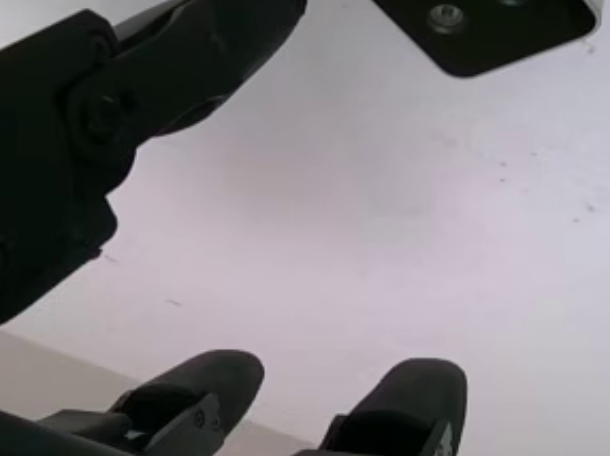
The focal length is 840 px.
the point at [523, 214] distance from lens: 31.6 centimetres
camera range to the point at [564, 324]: 39.1 centimetres
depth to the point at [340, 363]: 50.9 centimetres
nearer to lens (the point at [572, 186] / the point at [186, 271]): the point at [572, 186]
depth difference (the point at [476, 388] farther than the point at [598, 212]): 19.5 centimetres
